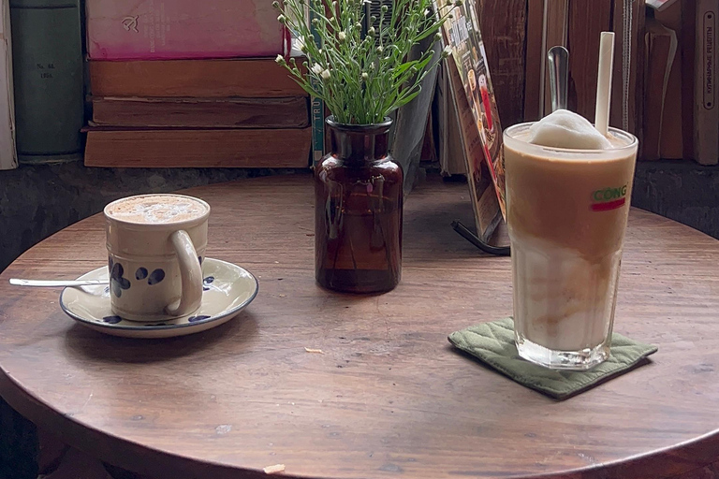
- Looking at this photo, would you say the amber glass vase located at (358, 211) is nearer to the camera than the green quilted coaster? Return a boolean.
= False
- Depth reading at the iced coffee drink (inches)? Just the number.
= 30.9
- camera to the white ceramic cup distance pls
Give it in inches. Just the number.
= 33.2
- In this picture, how far from the camera is the white saucer (inches)? Just the number.
= 34.4
